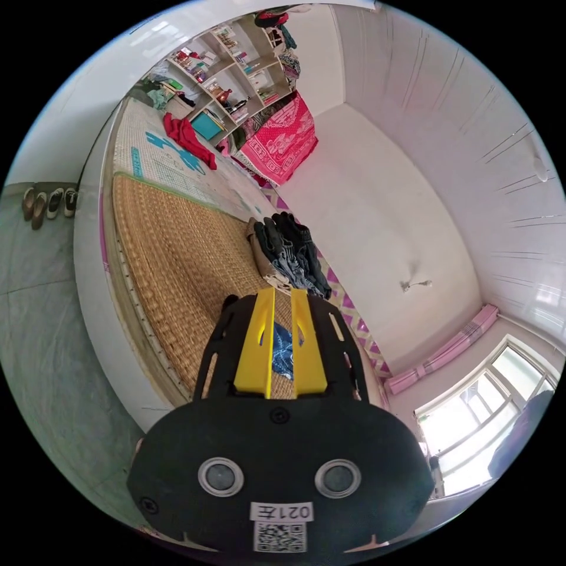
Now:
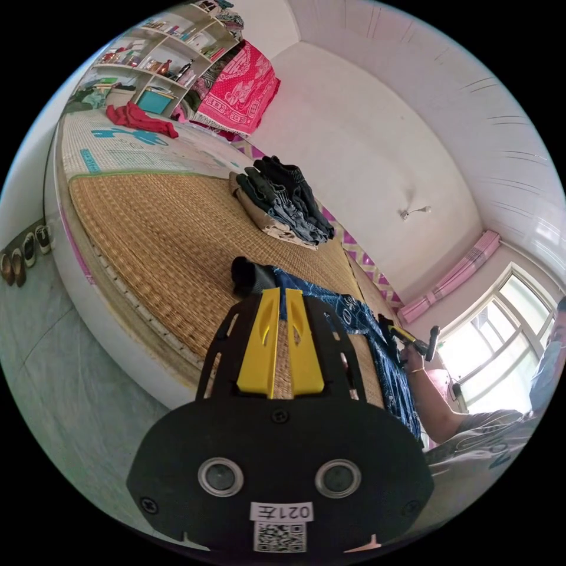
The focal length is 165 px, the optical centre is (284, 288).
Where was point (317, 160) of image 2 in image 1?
[333, 223]
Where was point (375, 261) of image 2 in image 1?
[370, 328]
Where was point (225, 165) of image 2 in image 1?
[249, 209]
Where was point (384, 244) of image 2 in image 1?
[381, 313]
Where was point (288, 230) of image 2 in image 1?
[287, 282]
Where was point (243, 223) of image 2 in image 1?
[248, 266]
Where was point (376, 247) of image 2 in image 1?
[373, 314]
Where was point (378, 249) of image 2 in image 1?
[374, 316]
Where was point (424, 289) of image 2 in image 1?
[415, 361]
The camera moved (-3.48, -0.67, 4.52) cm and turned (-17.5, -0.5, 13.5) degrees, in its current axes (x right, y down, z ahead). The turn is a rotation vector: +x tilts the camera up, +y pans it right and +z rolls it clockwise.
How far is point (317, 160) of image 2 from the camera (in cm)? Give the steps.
In image 1: (333, 223)
Lens distortion: too large to triangulate
Estimated depth ≈ 223.1 cm
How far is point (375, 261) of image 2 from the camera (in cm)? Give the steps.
In image 1: (370, 328)
Lens distortion: too large to triangulate
Estimated depth ≈ 293.7 cm
